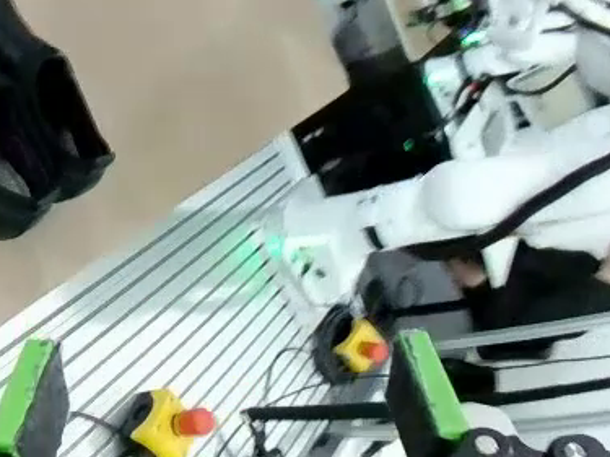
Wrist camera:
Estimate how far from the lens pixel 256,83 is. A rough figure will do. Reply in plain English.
Somewhere near 34 inches.
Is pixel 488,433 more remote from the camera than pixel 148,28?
nope
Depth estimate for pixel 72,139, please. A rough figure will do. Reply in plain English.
About 19 inches.
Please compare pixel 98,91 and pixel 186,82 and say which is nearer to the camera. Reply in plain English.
Pretty sure it's pixel 98,91.
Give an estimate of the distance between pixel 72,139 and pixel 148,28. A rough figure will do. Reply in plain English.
Close to 11 inches.
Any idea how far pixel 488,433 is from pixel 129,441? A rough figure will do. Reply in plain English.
About 28 inches, straight-line.
